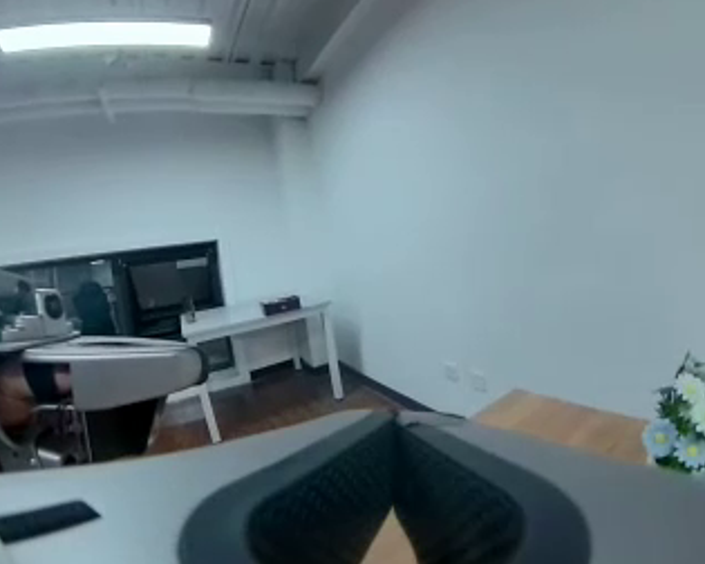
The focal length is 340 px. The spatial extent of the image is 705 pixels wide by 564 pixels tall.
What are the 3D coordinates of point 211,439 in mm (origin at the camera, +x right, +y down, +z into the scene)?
(-846, 945, 1917)

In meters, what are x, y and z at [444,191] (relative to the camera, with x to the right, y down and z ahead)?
(0.392, -0.389, 1.387)

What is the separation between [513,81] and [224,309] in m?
2.293

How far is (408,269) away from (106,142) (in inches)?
96.32

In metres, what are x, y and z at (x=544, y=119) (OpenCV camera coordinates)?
(0.609, -0.513, 0.901)

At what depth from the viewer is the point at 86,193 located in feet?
7.230

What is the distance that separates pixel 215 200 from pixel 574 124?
2533 millimetres

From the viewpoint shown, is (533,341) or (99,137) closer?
(533,341)

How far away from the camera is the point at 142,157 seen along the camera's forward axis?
2.343 m

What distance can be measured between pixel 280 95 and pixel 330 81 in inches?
14.89

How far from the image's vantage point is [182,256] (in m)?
2.746

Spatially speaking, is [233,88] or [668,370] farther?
[233,88]

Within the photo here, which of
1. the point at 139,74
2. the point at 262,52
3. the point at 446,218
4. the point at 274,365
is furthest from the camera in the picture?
the point at 274,365

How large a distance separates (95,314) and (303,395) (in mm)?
1805

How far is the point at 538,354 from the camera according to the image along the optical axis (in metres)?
1.153

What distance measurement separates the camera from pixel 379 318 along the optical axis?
2069 mm

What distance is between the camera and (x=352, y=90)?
182.1 cm

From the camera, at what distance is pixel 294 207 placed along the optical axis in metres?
2.608

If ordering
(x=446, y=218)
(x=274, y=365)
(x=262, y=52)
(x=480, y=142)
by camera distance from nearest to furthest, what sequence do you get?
(x=480, y=142) < (x=446, y=218) < (x=262, y=52) < (x=274, y=365)

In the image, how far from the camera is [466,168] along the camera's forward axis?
1246 millimetres

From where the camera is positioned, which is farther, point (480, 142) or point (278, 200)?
point (278, 200)

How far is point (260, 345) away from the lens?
287.2 cm

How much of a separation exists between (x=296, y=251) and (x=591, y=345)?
2.215 m
